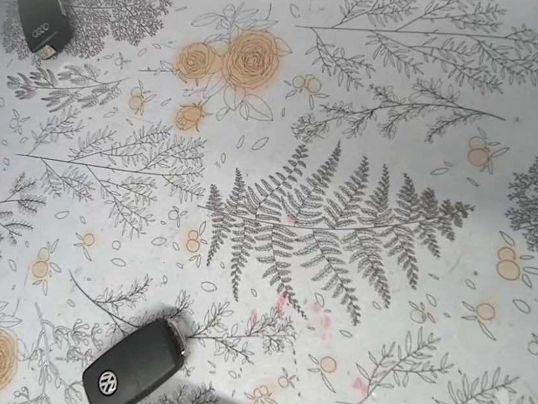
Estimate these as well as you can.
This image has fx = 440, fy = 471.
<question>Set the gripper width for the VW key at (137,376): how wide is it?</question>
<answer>roughly 0.036 m</answer>
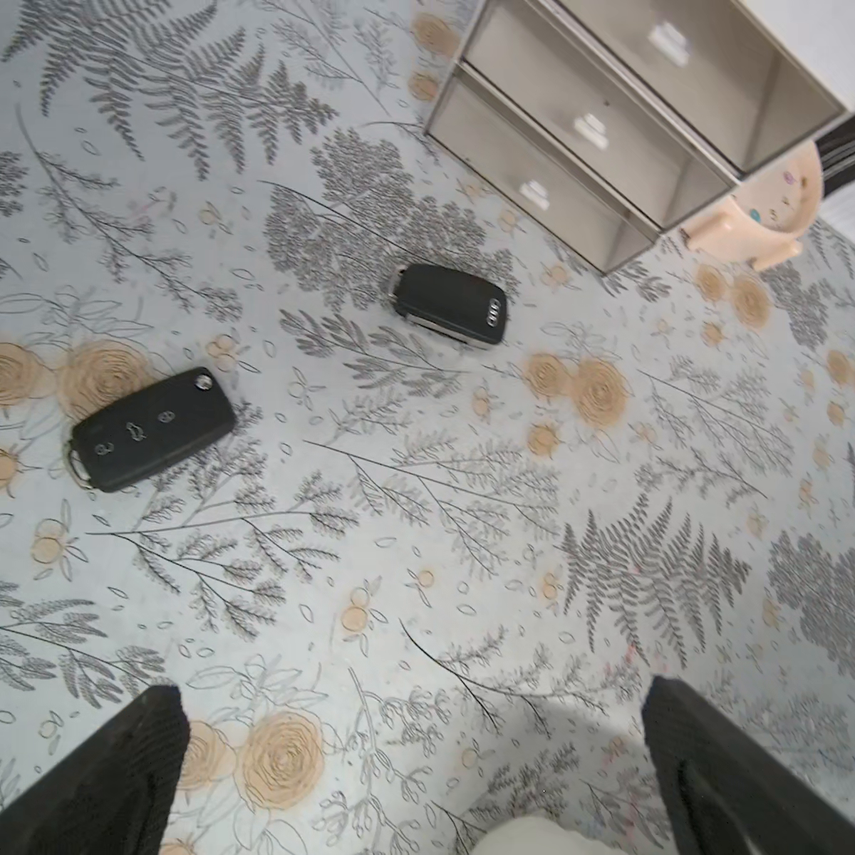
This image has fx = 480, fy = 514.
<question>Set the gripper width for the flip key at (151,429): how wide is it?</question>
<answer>roughly 0.035 m</answer>
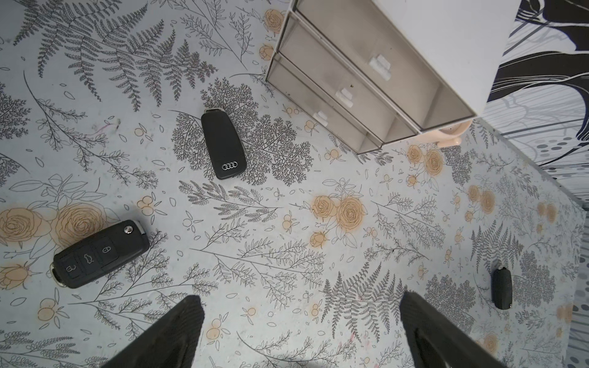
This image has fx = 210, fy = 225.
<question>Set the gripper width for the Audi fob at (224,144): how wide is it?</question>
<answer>roughly 0.034 m</answer>
